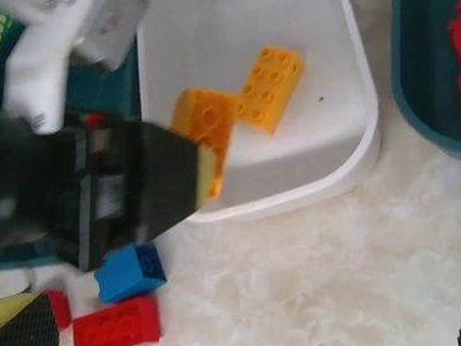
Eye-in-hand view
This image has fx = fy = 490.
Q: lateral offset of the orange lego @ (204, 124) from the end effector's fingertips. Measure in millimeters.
left: 30mm
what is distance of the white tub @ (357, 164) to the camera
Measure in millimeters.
285mm
